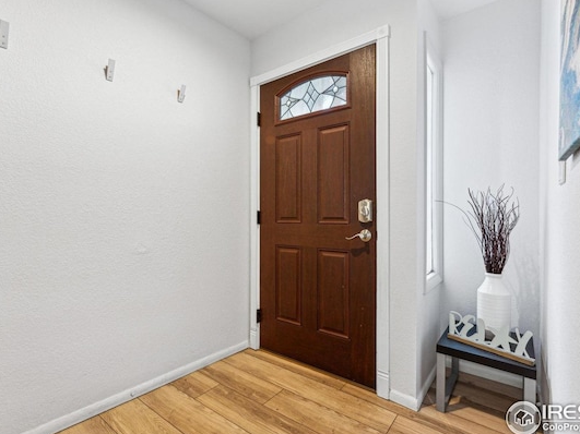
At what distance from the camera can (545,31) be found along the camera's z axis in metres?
1.73

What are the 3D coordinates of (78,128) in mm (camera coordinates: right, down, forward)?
(-1121, -470, 1687)

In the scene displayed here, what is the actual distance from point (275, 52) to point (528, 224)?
2122 mm

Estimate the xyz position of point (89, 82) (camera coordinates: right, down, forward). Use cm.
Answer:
(-109, -73, 173)

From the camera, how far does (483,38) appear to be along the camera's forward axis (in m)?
2.15

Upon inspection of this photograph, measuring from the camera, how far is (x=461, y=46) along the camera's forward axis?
2229 mm

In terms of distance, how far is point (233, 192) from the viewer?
2.49 metres

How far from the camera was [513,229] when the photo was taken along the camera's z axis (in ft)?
6.65

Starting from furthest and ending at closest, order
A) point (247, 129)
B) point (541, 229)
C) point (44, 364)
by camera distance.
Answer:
point (247, 129), point (541, 229), point (44, 364)

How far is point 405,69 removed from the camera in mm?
1816

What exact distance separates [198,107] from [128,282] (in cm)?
126

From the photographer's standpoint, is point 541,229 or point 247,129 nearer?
point 541,229

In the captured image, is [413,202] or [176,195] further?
[176,195]

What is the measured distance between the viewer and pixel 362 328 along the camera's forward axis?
1972 mm

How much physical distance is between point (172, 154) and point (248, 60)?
1.10 metres

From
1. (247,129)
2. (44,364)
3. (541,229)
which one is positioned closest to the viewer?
(44,364)

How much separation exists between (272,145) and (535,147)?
1737 millimetres

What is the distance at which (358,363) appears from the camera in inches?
77.9

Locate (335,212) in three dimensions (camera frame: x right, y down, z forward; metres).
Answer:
(0.30, -0.03, 2.09)

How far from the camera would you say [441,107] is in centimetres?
228

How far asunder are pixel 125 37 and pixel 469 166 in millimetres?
2325

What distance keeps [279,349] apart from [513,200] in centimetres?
193
